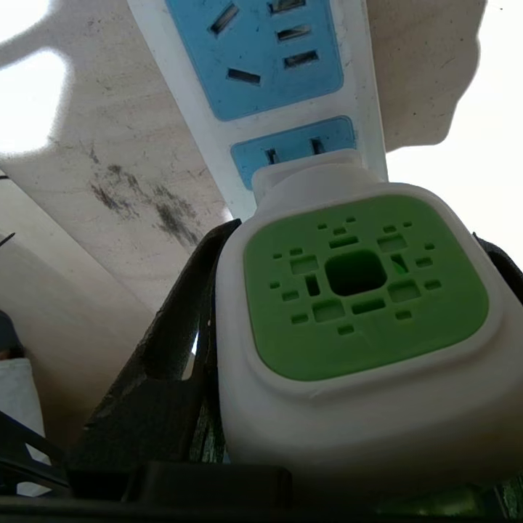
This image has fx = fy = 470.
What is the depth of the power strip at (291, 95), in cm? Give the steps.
Actual size ≈ 5.1 cm
Opposite edges: (181, 110), (375, 84)
Apparent size = √((375 - 181)² + (110 - 84)²) = 196 px
Depth = focal length × actual size / apparent size = 470 × 5.1 / 196 = 12.2 cm
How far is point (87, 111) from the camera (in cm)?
15.2
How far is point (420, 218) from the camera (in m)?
0.087
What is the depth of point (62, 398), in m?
1.767
